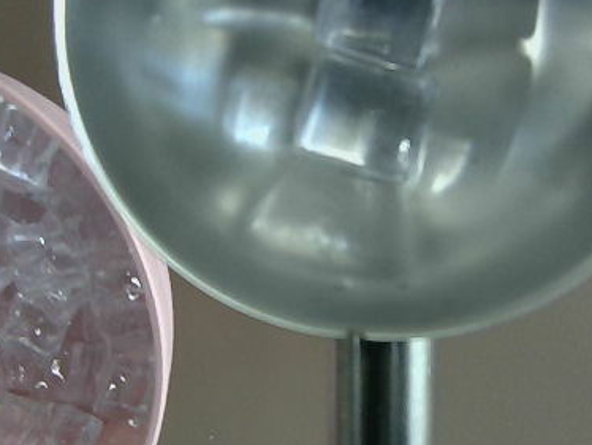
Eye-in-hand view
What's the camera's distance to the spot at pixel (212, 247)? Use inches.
4.1 inches
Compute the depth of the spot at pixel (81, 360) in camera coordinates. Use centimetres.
29.6 centimetres
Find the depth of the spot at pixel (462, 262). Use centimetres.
10.6 centimetres
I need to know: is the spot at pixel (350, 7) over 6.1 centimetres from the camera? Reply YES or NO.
YES
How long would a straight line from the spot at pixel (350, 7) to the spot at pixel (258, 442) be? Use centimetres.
26.7 centimetres
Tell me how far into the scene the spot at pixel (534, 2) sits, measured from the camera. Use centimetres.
11.3 centimetres
